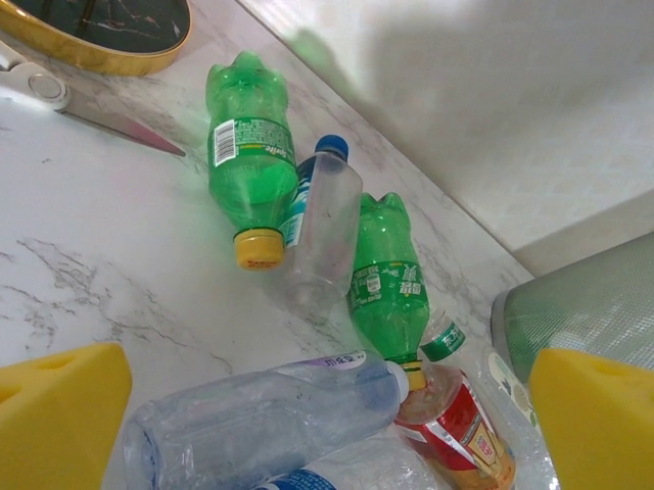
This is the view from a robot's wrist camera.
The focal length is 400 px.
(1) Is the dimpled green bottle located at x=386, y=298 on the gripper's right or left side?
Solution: right
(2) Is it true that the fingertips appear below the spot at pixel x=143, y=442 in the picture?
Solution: no
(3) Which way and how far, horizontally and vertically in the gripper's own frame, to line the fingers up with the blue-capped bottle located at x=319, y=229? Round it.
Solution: left: 0.01 metres, down: 0.05 metres
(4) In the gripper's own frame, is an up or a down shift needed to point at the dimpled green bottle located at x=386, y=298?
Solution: down
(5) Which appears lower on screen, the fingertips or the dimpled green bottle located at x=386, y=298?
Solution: the fingertips
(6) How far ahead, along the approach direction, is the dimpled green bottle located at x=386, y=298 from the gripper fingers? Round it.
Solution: 0.18 metres
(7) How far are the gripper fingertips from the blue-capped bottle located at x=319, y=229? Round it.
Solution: 0.18 metres
